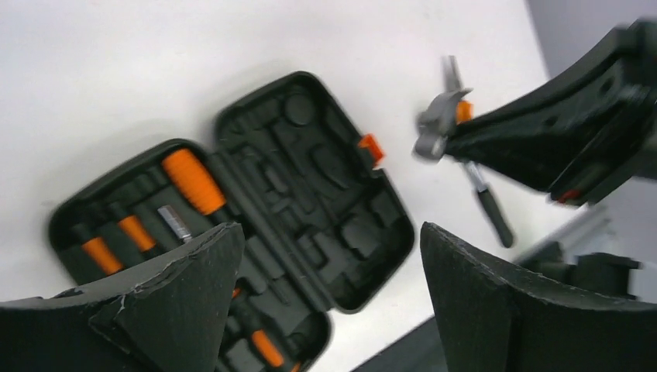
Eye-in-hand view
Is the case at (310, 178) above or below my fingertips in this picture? Above
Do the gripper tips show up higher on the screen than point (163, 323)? Yes
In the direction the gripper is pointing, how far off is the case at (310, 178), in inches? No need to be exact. 7
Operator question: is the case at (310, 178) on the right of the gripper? No
